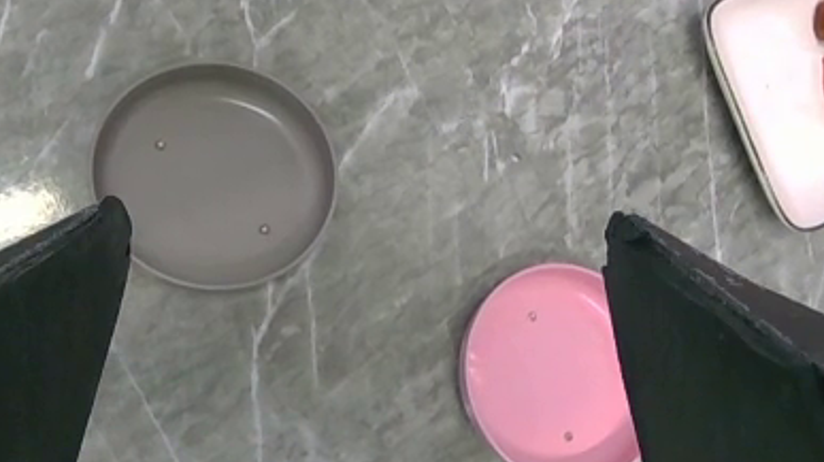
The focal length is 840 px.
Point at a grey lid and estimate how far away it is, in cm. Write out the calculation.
Pixel: (218, 160)
Endpoints: (94, 176), (335, 176)
Span in the image = 335 - 94 = 241 px
Physical span ≈ 11.3 cm
Depth = focal length · physical span / span in the image = 840 · 11.3 / 241 = 39.4 cm
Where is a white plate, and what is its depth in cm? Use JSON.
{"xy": [818, 160], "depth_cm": 53.6}
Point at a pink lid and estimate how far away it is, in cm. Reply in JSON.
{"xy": [544, 394], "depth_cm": 44.1}
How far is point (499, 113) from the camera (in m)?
0.47
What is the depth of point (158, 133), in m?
0.40
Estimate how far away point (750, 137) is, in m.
0.50
